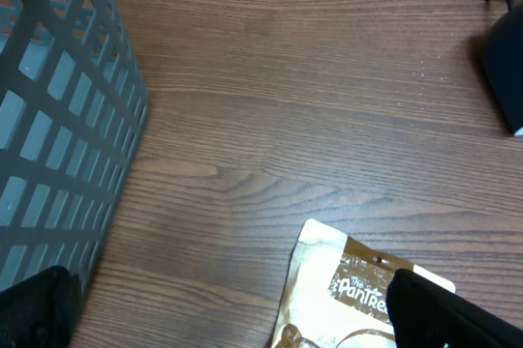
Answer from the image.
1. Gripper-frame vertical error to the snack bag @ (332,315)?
Down by 183 mm.
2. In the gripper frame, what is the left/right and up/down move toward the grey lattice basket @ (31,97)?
Left by 101 mm, up by 37 mm.
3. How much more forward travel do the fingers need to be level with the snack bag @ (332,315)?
Around 141 mm.
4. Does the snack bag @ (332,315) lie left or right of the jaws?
Right.
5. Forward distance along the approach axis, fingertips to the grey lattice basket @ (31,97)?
Around 94 mm.
